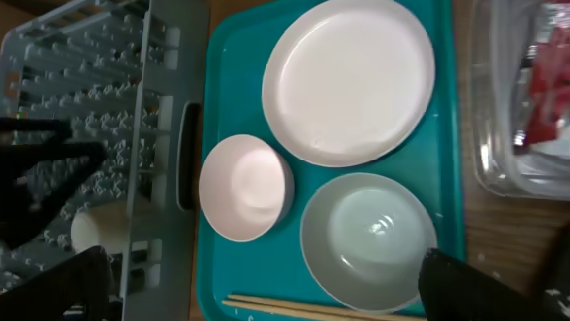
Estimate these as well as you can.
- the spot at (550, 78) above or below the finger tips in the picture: Above.
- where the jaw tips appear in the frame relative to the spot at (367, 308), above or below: Above.
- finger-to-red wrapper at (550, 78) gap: 11.0 inches.
